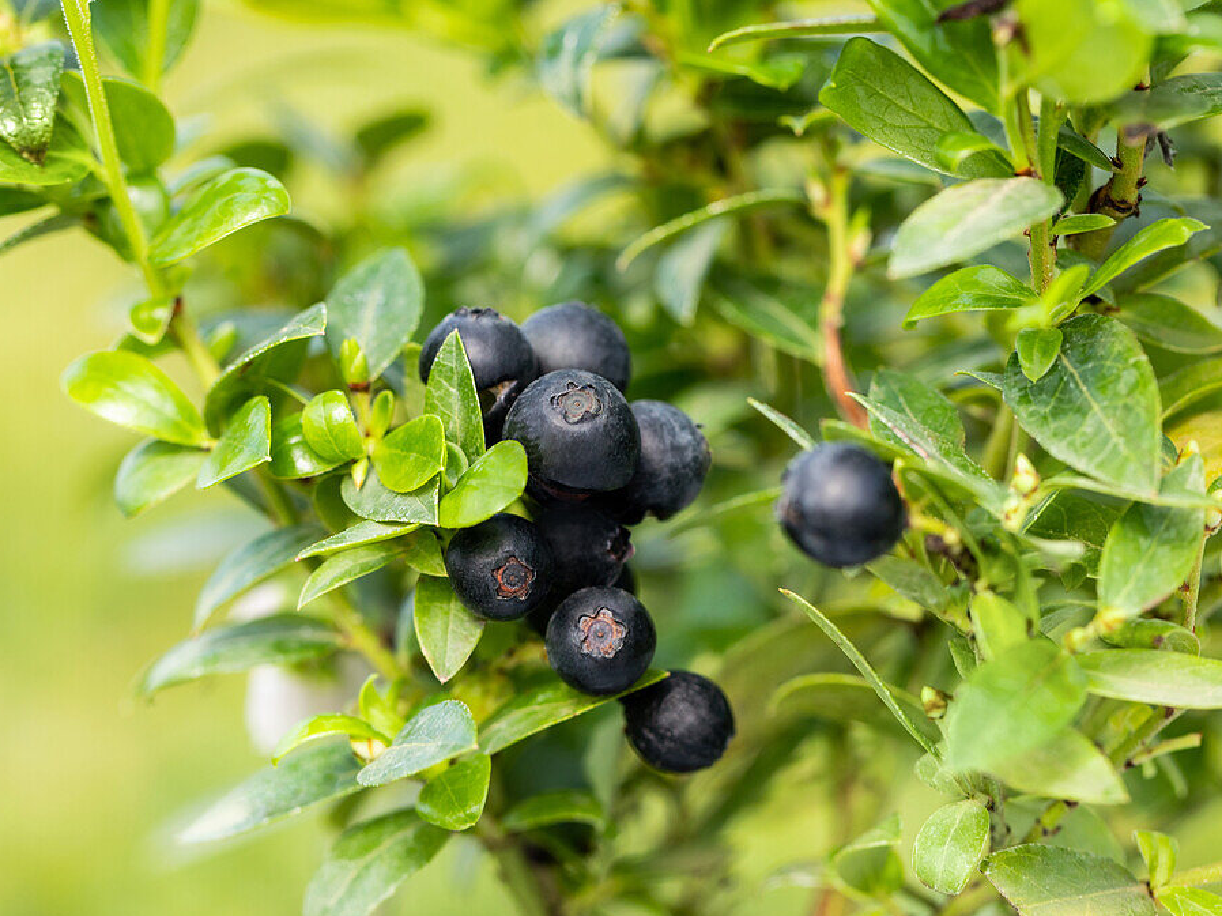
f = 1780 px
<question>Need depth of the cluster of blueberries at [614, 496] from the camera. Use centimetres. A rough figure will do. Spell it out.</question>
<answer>Eighteen centimetres.</answer>
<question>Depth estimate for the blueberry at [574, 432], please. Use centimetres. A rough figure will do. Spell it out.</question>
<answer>Sixteen centimetres.</answer>
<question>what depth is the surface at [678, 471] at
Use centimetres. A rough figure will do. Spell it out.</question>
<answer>Eighteen centimetres.</answer>
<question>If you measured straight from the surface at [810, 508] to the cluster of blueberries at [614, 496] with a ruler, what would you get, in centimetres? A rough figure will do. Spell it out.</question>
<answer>Three centimetres.</answer>
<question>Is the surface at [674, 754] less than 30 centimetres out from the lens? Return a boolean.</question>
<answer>True</answer>
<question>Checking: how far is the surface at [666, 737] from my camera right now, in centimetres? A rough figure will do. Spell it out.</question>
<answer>Eighteen centimetres.</answer>
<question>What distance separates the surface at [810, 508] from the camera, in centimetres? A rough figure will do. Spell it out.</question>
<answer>Fifteen centimetres.</answer>
